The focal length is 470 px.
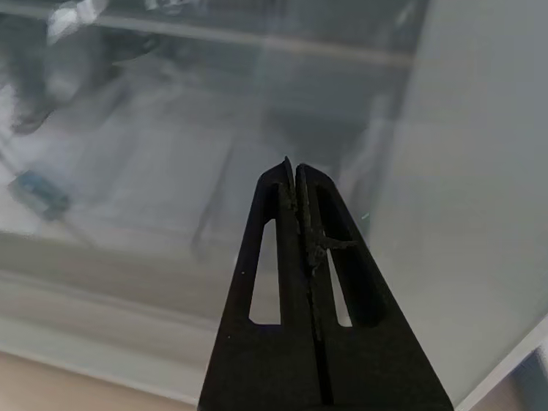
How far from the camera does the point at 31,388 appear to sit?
333 millimetres

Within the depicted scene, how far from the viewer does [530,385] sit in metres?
0.323

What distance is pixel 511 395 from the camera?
1.114 feet

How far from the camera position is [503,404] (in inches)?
13.29
